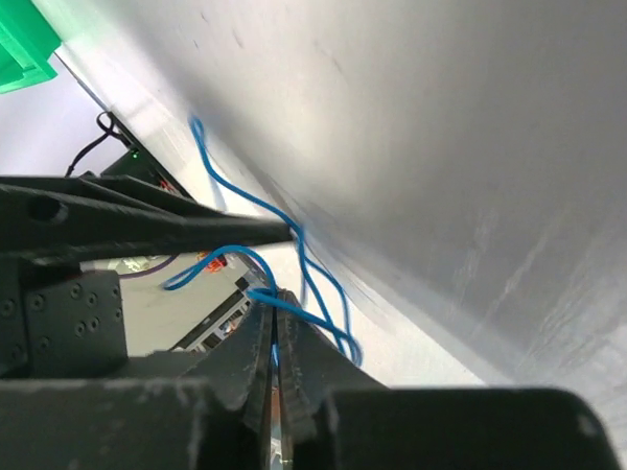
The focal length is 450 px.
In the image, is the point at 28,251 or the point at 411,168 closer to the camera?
the point at 411,168

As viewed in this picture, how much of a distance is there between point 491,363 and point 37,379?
0.15m

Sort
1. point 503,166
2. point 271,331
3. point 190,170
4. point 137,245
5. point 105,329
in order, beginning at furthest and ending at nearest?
point 190,170
point 105,329
point 137,245
point 271,331
point 503,166

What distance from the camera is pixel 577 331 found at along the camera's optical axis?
68 mm

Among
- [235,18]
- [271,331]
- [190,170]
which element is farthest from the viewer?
[190,170]

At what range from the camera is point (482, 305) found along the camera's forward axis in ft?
0.28

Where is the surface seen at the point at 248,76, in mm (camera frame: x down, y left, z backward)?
(-34, 14, -97)

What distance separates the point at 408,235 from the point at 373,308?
73 millimetres

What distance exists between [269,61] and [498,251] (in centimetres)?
5.2

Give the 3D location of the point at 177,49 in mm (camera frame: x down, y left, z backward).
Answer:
(-54, 40, -128)

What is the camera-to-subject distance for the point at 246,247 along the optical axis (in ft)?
0.52

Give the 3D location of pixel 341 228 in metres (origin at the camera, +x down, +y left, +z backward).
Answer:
(-0.002, -0.007, -0.121)

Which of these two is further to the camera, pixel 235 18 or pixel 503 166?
pixel 235 18

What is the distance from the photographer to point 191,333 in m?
3.06

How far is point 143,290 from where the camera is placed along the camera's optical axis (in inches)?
125.62

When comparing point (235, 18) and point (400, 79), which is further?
point (235, 18)

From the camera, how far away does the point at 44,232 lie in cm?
11.9

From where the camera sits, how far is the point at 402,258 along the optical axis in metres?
0.10

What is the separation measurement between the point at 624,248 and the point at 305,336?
0.210 feet

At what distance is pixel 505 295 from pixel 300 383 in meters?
0.04

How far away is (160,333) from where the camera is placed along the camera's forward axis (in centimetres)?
306.0

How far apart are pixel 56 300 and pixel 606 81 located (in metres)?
0.17

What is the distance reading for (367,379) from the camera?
76 mm
